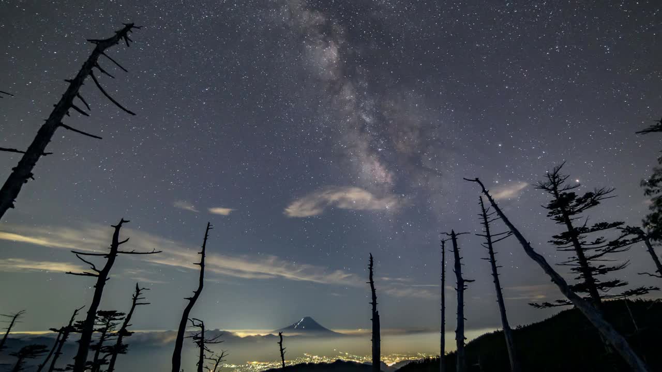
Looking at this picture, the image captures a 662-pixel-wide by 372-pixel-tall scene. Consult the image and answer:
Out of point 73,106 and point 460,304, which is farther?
point 460,304

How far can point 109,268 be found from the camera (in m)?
11.3

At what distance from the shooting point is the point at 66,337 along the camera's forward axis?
84.2ft

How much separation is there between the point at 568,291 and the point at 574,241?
1603 centimetres

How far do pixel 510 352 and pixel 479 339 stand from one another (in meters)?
15.5

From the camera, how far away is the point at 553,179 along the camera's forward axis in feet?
54.3

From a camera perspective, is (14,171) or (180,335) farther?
(180,335)

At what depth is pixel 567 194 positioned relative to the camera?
1611 cm

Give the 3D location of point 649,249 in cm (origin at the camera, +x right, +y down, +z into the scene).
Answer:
(2021, 405, 1730)

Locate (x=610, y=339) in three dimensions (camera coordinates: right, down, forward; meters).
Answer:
(3.46, 1.90, 3.37)

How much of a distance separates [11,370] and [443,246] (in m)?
45.7

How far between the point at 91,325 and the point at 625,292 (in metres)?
25.5

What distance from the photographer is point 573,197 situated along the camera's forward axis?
15.9m

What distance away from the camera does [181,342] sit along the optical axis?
1585cm

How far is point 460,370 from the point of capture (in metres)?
17.7

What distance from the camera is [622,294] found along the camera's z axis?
14656 millimetres

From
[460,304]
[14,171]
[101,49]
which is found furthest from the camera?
[460,304]

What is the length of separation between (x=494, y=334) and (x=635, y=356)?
33.6m

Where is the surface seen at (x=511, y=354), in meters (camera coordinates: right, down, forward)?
(11.52, 10.73, 17.36)

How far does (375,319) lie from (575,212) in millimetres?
14937

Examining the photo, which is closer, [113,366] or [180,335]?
[180,335]

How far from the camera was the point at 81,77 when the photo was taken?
680 cm

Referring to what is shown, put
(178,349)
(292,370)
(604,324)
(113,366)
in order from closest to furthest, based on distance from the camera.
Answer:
(604,324) < (178,349) < (113,366) < (292,370)
